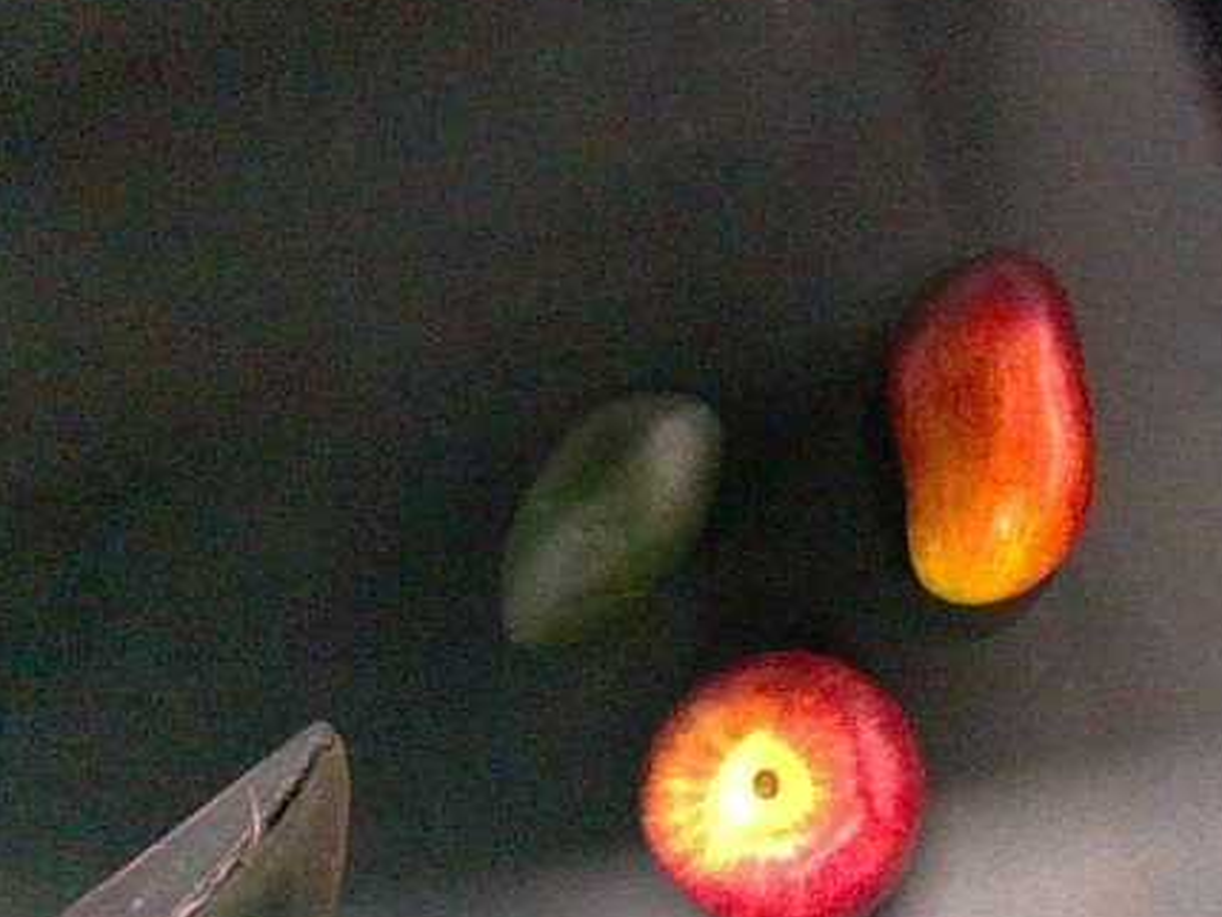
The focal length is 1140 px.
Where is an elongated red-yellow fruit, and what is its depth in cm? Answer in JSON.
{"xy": [992, 421], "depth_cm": 35.2}
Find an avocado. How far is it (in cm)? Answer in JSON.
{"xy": [615, 515], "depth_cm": 36.2}
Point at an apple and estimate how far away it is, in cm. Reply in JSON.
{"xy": [783, 792], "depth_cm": 30.2}
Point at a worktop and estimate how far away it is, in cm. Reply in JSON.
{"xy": [238, 195], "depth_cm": 50.6}
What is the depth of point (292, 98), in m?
0.525
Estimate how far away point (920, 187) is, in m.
0.450
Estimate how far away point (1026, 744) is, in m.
0.358
